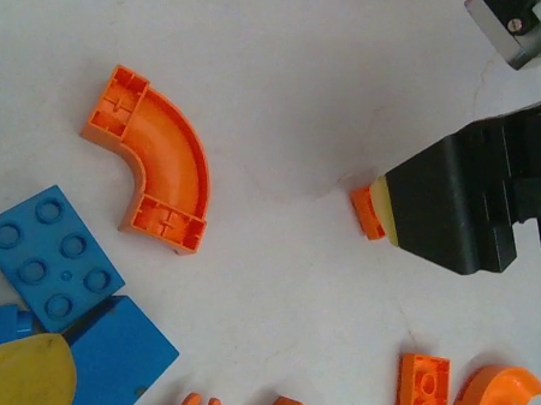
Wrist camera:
In normalised coordinates running from -1 at the left edge to +1 at the right edge, is the blue lego at x=41, y=245's horizontal coordinate positive or negative? Answer: Negative
If the blue lego at x=41, y=245 is struck on the side facing toward the orange curved plastic brick at x=135, y=123, which way does it get knocked from the camera's view, left or right? Answer: Left
If someone blew on the orange curved plastic brick at x=135, y=123 from the side facing away from the middle of the photo, which way would it drift in the image, right or left? Answer: Right
